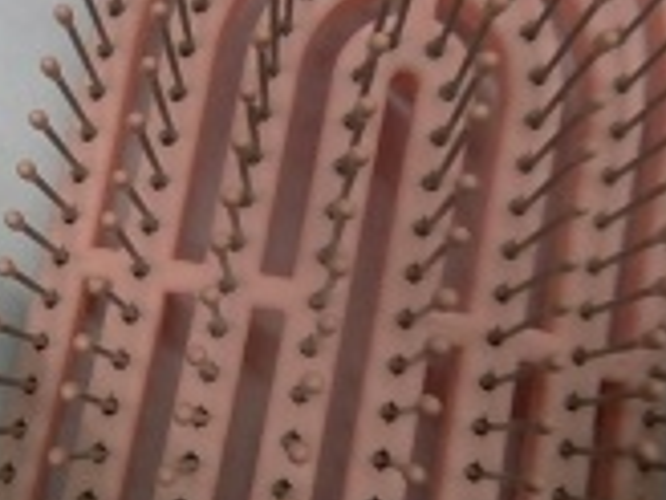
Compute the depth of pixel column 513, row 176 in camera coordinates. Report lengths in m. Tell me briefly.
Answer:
0.098 m from the camera.
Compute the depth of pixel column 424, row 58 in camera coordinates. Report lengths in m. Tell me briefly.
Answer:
0.097 m from the camera.
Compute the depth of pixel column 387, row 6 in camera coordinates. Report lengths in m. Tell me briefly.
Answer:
0.097 m from the camera.
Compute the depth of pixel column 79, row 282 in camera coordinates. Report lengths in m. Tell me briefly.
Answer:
0.097 m from the camera.
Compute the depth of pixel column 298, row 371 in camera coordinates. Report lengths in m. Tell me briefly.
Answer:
0.092 m from the camera.
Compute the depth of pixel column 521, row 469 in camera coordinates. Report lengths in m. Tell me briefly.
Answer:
0.095 m from the camera.
